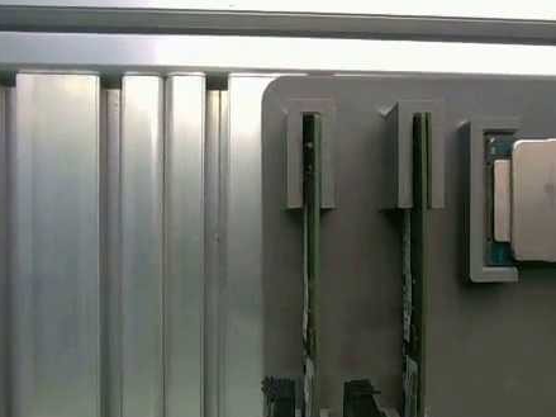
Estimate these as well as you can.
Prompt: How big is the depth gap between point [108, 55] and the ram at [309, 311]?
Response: 2.9 cm

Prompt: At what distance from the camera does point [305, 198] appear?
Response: 16.5 cm

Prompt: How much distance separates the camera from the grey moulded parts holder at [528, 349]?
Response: 18.1 cm

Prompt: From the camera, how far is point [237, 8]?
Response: 19.6 cm

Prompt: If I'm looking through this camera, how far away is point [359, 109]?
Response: 18.6 cm

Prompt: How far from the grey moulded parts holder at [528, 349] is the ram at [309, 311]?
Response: 8.7 cm

